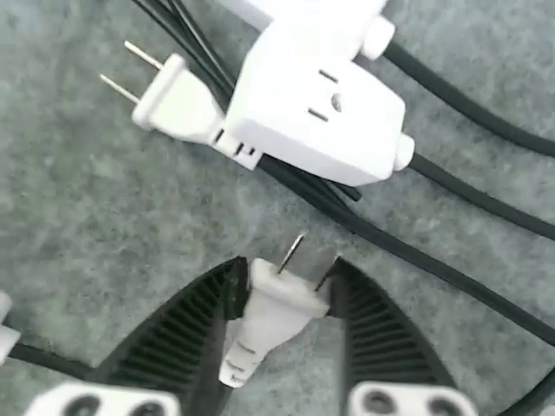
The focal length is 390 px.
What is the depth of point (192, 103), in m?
0.114
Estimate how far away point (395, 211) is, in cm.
13.6
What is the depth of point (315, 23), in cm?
10.6
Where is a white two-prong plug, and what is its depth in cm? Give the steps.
Position in the image: (178, 106)
Edge pixels: (160, 130), (208, 89)
Size in the image = sqrt((208 - 160)^2 + (130 - 89)^2) = 63 px
True size: about 1.9 cm
Distance = focal length * true size / size in the image = 390 * 1.9 / 63 = 11.8 cm
